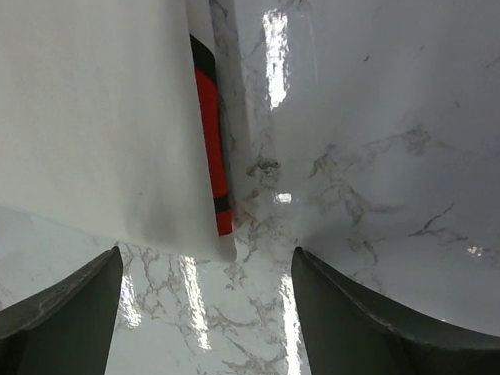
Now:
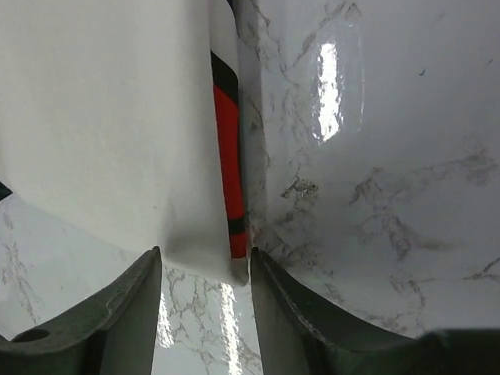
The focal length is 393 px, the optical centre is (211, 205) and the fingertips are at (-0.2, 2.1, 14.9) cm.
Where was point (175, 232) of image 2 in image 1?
[162, 215]
